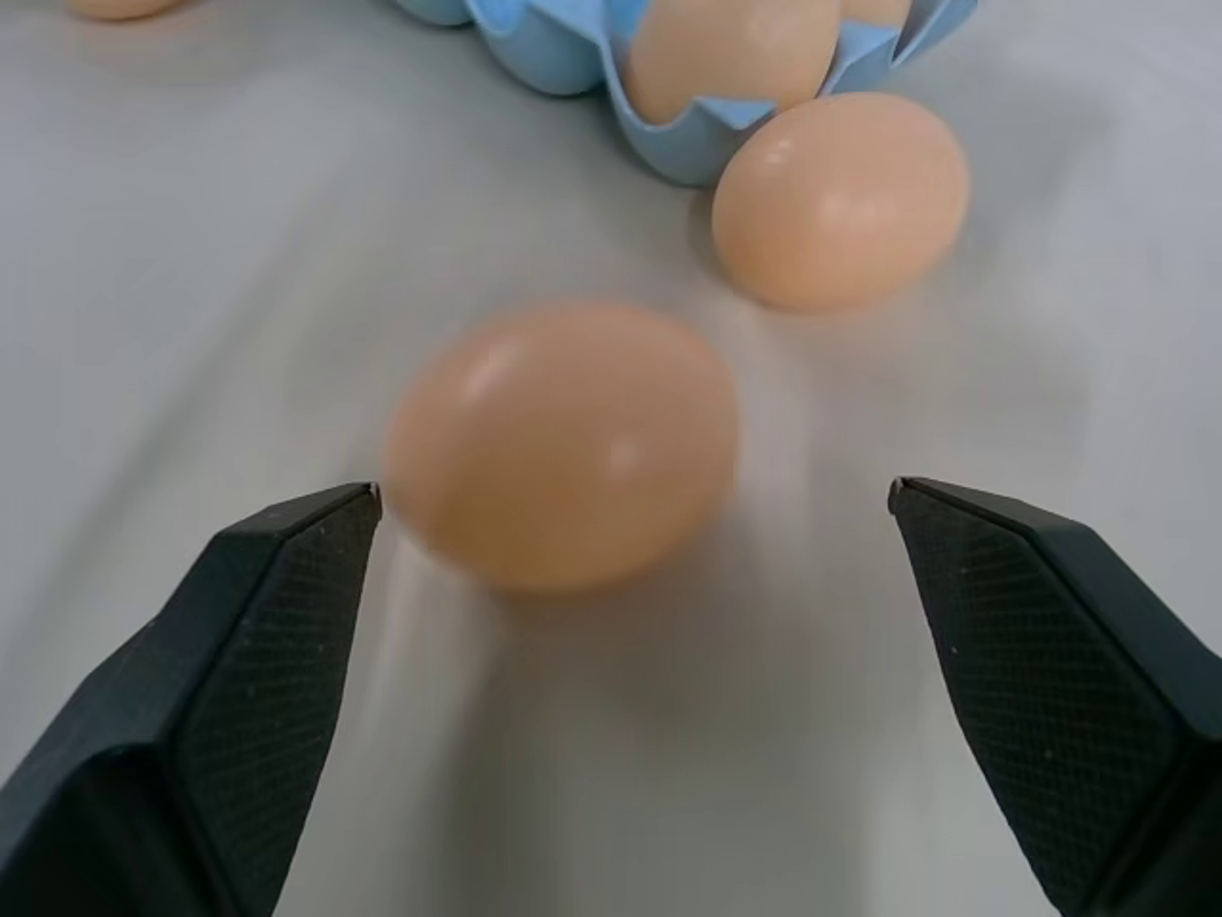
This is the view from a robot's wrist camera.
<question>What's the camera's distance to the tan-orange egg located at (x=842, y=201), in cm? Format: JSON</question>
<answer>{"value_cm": 13.0}</answer>
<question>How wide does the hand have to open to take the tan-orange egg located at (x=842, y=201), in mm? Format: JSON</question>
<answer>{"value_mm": 47}</answer>
